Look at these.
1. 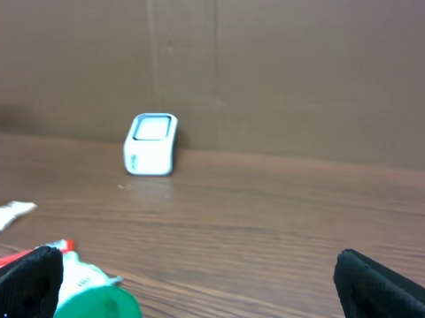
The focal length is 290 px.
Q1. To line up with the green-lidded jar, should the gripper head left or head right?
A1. Left

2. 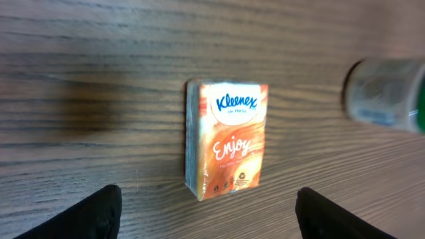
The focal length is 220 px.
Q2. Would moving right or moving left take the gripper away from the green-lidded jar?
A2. Left

